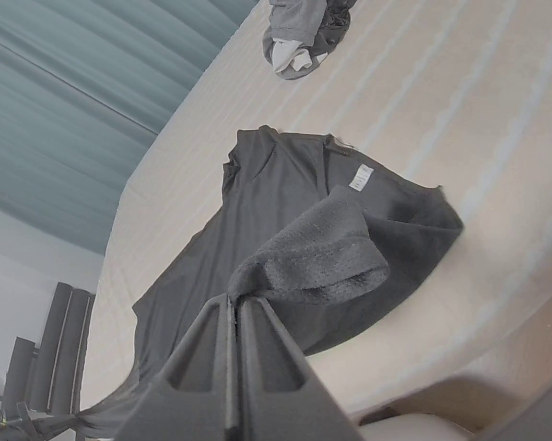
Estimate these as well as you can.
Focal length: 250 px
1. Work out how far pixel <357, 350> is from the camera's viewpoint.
23.8 centimetres from the camera.
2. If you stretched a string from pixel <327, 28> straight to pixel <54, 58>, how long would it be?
I'd say 180.3 centimetres.
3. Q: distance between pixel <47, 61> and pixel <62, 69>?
Approximately 12.6 centimetres.
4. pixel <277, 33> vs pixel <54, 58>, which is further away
Farther: pixel <54, 58>
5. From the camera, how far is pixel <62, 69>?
Looks like 106.8 centimetres.
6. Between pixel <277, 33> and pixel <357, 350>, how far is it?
Close to 51.8 centimetres.
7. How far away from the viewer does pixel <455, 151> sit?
Close to 22.6 centimetres.
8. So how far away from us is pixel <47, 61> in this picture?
98.6 centimetres.
